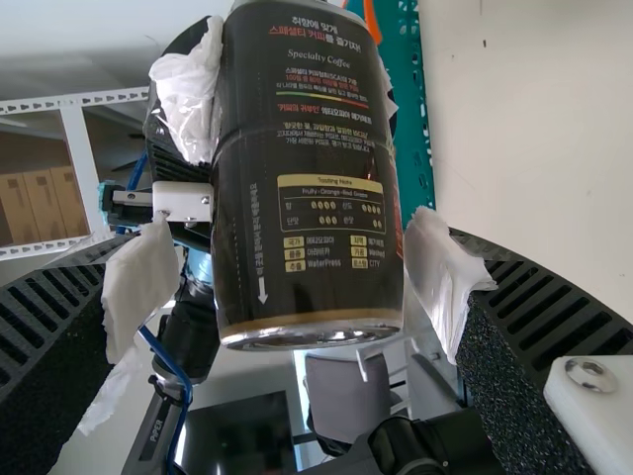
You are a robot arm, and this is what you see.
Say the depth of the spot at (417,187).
51.4 cm
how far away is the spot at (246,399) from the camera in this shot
251.3 cm
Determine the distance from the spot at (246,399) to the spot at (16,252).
185.4 cm
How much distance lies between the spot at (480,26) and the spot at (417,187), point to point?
20.0 cm
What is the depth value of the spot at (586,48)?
26.2 cm
